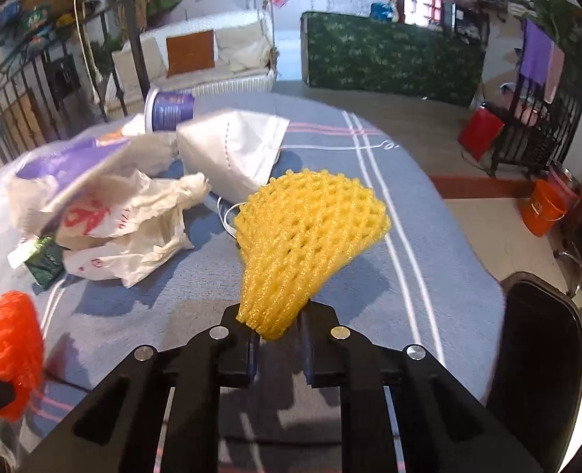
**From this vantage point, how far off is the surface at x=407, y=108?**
It's about 167.0 cm away.

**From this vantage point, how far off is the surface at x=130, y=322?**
It's about 13.6 cm away.

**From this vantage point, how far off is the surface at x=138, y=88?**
It's about 128.8 cm away.

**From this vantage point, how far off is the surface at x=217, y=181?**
It's about 20.0 cm away.

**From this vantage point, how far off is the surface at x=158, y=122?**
It's about 25.3 cm away.

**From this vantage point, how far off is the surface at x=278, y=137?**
It's about 21.0 cm away.

